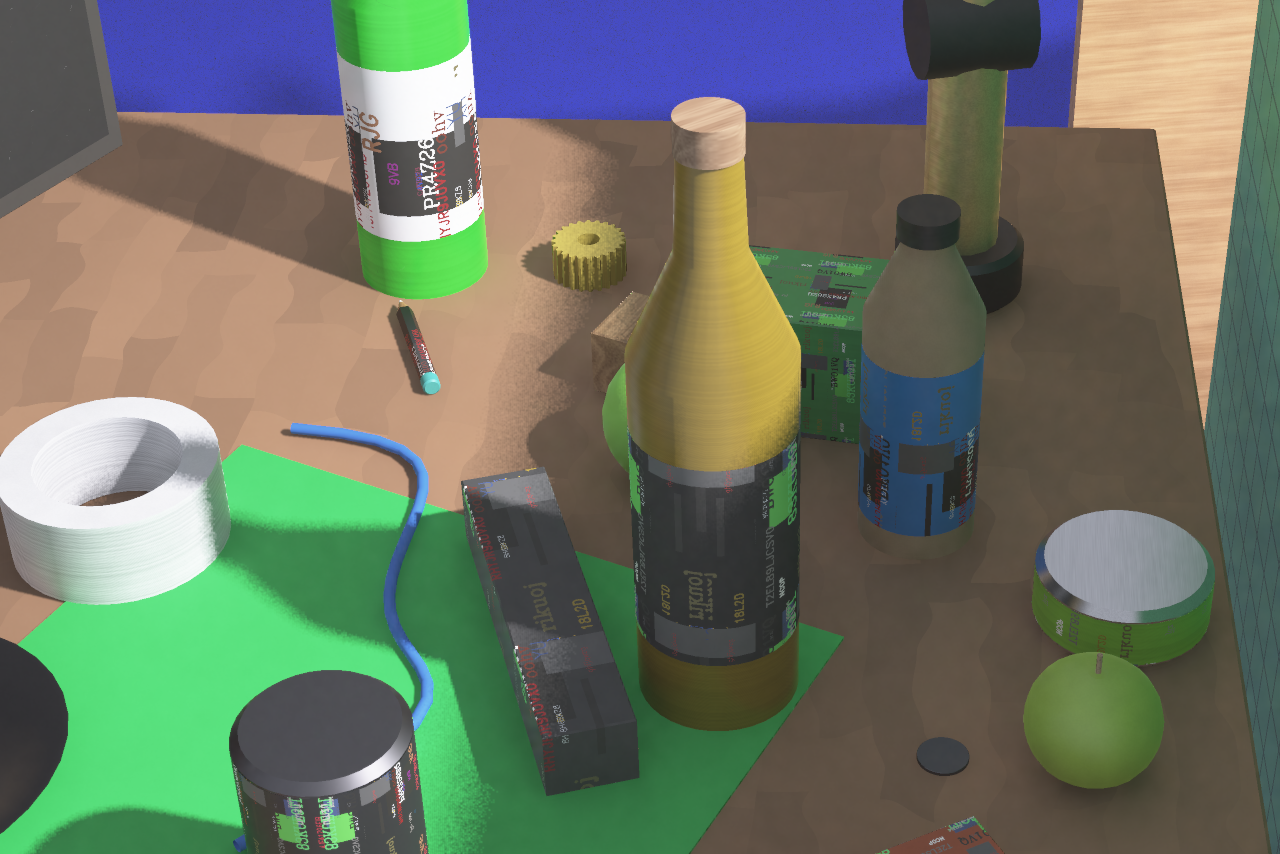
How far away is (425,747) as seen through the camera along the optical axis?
1117mm

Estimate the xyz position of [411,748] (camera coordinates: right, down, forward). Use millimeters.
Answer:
(-91, 129, 969)

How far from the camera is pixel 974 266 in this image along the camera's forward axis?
1376 millimetres

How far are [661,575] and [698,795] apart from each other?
0.331 ft

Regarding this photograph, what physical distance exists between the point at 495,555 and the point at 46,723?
0.735 ft

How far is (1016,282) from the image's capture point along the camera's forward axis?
139.9cm

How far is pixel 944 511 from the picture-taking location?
3.947 feet

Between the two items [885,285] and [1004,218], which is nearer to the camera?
[885,285]

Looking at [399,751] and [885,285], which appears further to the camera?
[885,285]

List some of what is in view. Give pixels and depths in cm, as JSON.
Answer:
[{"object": "pencil", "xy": [418, 349], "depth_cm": 137.1}, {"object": "bottle", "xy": [714, 452], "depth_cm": 102.6}]

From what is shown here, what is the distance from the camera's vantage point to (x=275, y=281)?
1454 mm

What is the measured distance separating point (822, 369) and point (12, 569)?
16.98 inches

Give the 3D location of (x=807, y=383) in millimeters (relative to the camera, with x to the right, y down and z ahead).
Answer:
(89, -23, 1284)

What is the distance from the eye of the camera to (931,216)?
1129 mm

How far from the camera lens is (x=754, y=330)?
1.009 m

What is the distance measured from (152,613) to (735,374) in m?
0.360

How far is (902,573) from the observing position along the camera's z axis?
47.64 inches

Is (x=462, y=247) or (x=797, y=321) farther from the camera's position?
(x=462, y=247)
